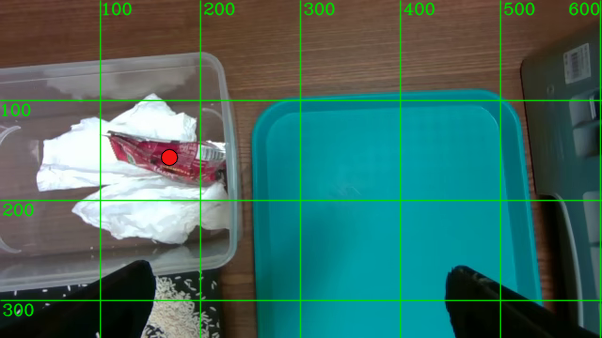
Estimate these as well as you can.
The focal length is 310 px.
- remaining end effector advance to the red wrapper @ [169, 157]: 0.224 m
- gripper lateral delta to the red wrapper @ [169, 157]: 0.140 m left
